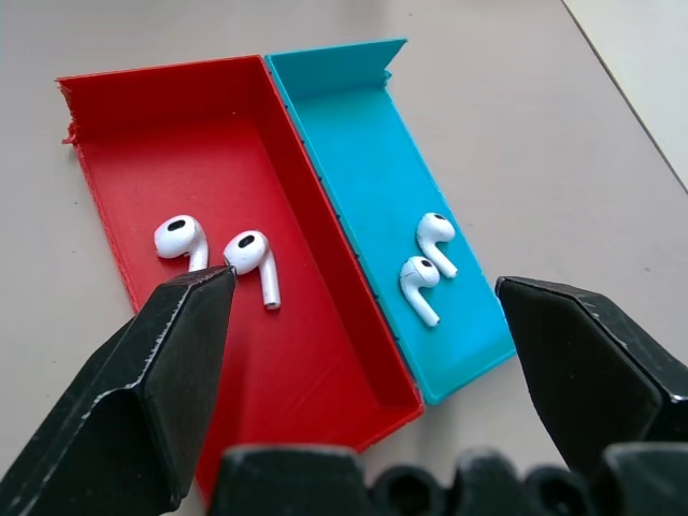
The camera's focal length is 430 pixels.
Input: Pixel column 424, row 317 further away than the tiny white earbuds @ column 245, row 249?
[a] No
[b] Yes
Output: [b] Yes
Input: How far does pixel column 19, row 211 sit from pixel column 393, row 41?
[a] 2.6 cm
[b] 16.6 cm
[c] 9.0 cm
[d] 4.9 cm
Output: [b] 16.6 cm
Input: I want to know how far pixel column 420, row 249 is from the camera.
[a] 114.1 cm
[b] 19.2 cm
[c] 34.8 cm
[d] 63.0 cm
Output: [b] 19.2 cm
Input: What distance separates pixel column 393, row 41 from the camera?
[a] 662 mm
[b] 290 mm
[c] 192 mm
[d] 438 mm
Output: [c] 192 mm
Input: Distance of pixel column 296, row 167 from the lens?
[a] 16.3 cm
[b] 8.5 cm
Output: [a] 16.3 cm
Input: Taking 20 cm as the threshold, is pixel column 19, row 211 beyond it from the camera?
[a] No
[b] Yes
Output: [a] No
